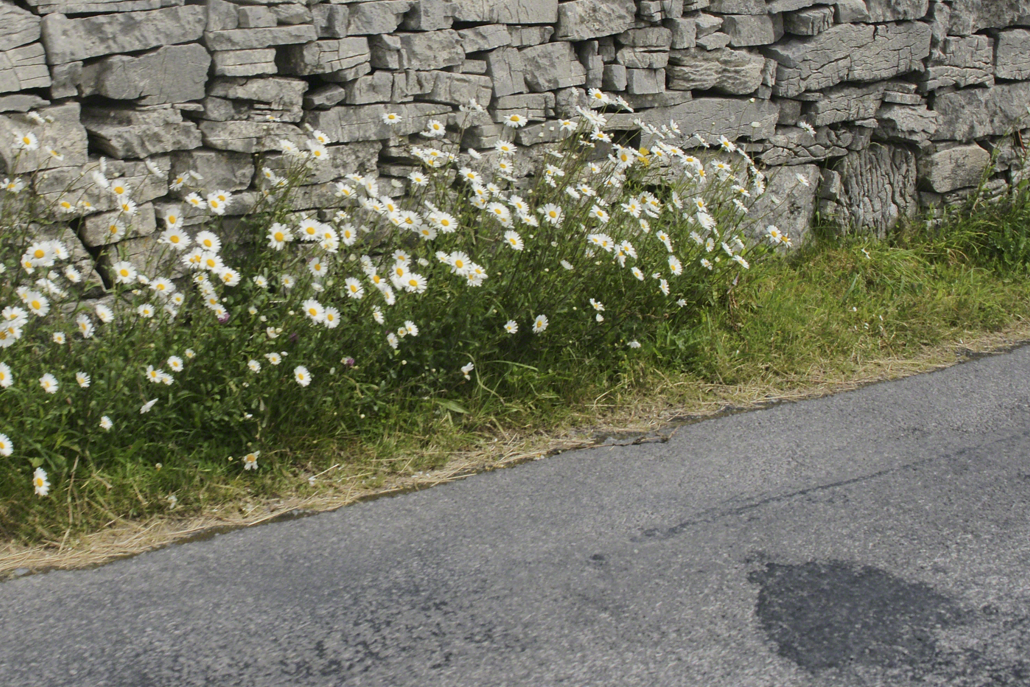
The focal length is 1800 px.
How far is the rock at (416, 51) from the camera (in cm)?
512.1
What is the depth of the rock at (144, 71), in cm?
465.5
